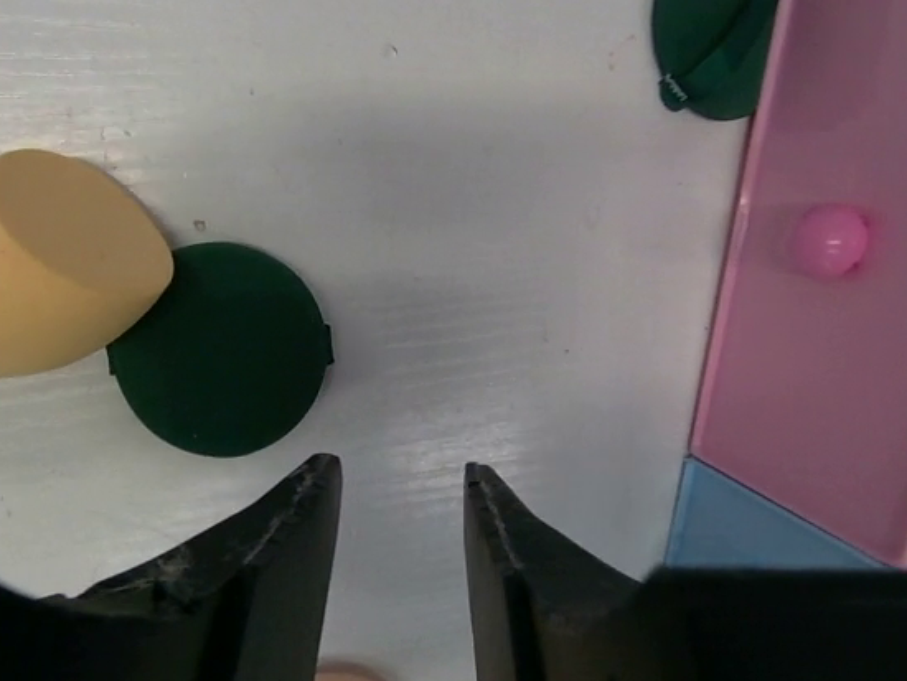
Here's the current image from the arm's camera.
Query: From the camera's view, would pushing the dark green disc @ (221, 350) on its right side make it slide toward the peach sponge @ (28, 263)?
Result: yes
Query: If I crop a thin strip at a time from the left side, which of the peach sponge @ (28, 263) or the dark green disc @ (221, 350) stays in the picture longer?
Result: the dark green disc
